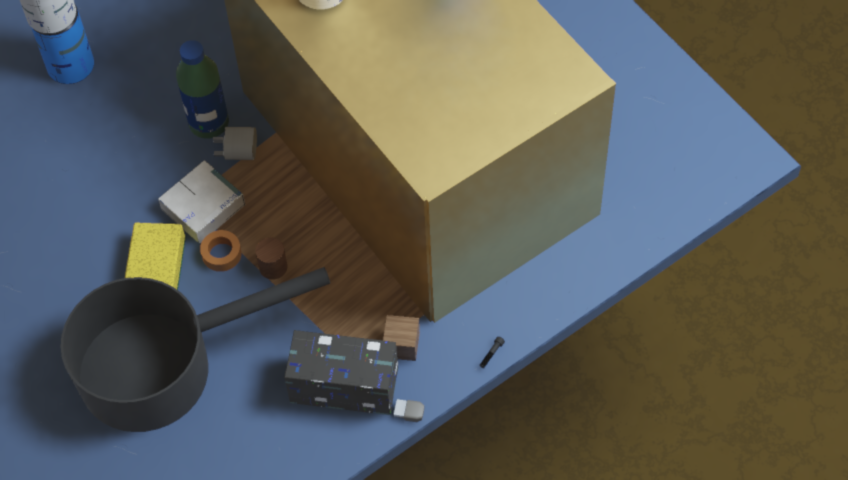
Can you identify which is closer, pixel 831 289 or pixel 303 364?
pixel 303 364

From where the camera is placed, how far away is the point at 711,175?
2.337 meters

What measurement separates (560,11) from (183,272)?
0.652 m

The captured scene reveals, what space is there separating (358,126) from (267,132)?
0.377m

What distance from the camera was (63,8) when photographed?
2299 millimetres

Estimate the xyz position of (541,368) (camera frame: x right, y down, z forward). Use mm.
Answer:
(211, 231, 3155)

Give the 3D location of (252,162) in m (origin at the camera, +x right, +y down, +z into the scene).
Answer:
(-0.231, -0.104, 2.366)

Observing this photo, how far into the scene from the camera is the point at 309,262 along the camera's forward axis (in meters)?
2.288

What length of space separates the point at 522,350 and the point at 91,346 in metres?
0.547

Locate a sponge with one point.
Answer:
(156, 252)

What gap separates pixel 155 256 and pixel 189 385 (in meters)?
0.203

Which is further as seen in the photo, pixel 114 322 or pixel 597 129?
pixel 114 322

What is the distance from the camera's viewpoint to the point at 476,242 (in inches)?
84.15

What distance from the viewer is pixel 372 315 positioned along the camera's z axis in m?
2.248

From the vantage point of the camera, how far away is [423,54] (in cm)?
207.8

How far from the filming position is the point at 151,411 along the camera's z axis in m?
2.128

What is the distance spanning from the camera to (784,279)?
10.599 ft

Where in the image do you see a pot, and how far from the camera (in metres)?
(151, 347), 2.229 metres

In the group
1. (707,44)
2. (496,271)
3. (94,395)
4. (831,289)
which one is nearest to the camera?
(94,395)
